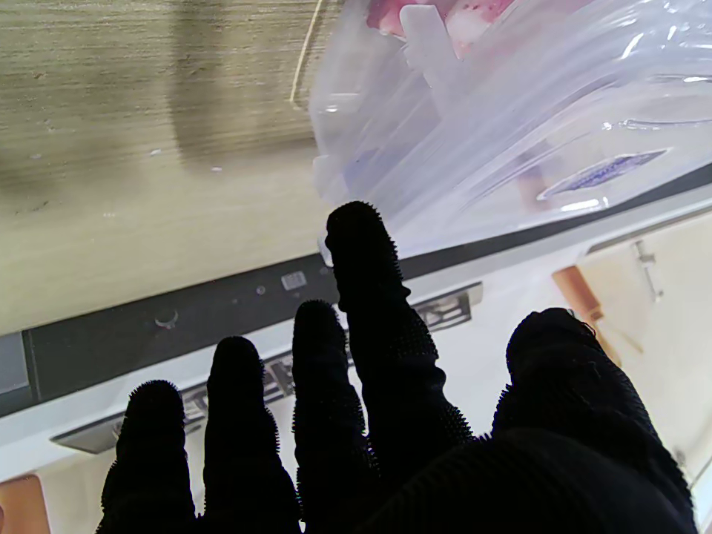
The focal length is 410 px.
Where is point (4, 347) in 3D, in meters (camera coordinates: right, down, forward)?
(-0.321, 0.073, 0.371)

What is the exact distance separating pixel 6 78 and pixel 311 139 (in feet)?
0.410

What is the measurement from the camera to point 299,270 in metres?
0.480

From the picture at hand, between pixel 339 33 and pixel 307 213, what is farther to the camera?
pixel 307 213

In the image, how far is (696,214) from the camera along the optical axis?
725 millimetres

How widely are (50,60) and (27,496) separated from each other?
386 mm

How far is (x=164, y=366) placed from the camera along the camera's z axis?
0.408m

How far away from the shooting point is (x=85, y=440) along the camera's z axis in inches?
14.30

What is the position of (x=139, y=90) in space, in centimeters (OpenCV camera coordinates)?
(-7.6, -6.2, 14.3)

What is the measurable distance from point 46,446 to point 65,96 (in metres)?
0.353

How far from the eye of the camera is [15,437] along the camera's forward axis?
0.350m

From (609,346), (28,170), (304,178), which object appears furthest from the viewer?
(609,346)

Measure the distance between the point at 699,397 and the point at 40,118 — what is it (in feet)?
2.728

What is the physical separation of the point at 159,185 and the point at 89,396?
0.274 meters

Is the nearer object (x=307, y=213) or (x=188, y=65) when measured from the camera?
(x=188, y=65)

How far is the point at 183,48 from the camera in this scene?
131 mm

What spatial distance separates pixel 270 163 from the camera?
8.90 inches

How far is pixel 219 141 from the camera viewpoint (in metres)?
0.189

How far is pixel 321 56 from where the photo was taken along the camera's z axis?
15.6 cm

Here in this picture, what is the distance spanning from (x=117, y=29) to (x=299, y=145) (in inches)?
4.26

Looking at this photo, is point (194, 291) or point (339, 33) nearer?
point (339, 33)

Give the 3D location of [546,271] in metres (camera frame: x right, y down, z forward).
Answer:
(0.283, 0.006, 0.598)

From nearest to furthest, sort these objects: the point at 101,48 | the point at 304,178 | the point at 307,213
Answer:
1. the point at 101,48
2. the point at 304,178
3. the point at 307,213
